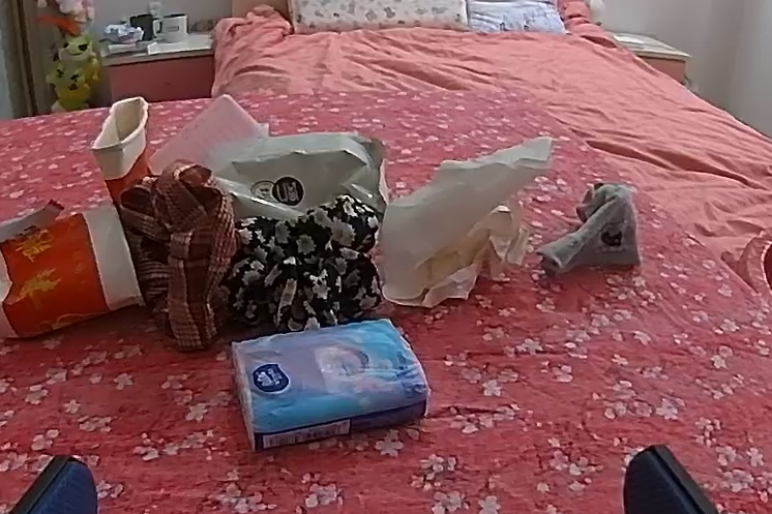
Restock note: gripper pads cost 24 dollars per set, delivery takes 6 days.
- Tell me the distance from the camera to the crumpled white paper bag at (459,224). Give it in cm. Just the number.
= 31.4
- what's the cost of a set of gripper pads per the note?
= A set of gripper pads costs 24 dollars.
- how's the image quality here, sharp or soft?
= A bit soft and grainy
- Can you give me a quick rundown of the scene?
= A bedroom with assorted items spread on a red floral cloth, including fabric scrunchies, a tissue pack, crumpled paper and red-and-white paper containers. Behind them is a bed with pink bedding and pillows, with nightstands on either side. Two dark gripper tips show at the bottom edge.
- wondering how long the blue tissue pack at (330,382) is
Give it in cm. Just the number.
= 7.5
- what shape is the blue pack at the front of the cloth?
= Rectangular, like a flat block
